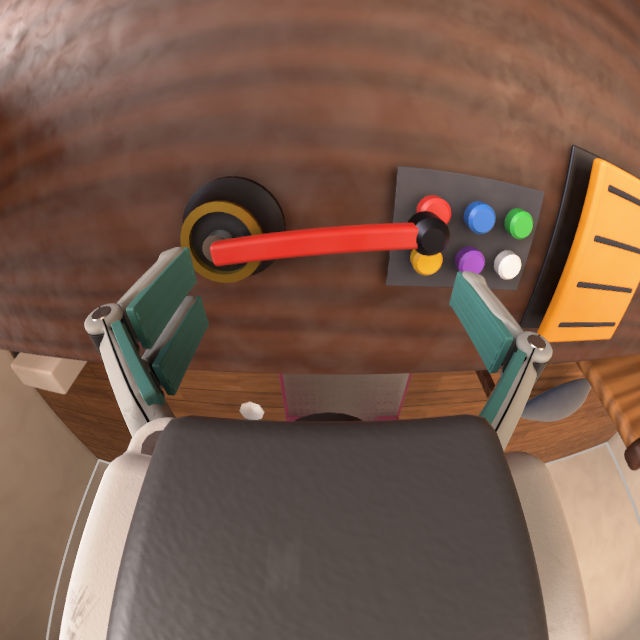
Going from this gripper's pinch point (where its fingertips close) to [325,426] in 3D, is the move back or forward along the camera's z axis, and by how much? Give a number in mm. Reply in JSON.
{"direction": "back", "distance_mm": 109}

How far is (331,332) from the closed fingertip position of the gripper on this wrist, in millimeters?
199

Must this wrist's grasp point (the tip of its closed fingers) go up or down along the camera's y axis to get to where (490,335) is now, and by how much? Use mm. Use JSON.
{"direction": "down", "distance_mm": 21}

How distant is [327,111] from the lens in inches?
7.61

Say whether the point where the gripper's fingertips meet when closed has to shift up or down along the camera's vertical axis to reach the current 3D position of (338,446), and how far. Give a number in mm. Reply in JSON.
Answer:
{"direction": "down", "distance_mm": 25}

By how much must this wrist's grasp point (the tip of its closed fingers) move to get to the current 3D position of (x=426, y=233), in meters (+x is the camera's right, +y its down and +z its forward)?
(0.070, -0.044, 0.055)

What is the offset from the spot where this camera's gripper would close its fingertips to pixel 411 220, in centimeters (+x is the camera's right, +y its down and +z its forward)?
(6.3, -5.7, 6.7)

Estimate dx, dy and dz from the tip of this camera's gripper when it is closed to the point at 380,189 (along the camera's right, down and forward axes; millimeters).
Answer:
(49, -96, 101)

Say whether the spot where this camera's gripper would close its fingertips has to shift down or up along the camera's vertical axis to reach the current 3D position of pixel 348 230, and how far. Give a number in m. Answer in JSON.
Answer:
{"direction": "up", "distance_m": 0.045}

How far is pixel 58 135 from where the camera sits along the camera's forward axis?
0.178 m

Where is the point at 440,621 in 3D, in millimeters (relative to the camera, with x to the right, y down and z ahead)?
(7, 18, 10)

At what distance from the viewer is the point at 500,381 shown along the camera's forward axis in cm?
7.5

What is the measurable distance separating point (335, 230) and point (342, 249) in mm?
14

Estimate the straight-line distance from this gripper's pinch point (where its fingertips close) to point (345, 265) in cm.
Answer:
15.2

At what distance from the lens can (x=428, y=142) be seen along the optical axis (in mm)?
204

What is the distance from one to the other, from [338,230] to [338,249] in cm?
1.3

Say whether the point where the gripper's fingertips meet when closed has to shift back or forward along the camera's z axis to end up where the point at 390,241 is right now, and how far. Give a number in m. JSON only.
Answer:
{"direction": "forward", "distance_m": 0.063}

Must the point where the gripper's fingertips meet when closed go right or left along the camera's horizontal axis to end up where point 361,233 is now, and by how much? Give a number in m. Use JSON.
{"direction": "right", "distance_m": 0.025}

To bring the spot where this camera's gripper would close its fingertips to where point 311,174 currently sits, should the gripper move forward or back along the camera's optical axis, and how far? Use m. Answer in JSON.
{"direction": "forward", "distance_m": 0.094}

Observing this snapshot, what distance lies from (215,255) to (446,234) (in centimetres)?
16.6
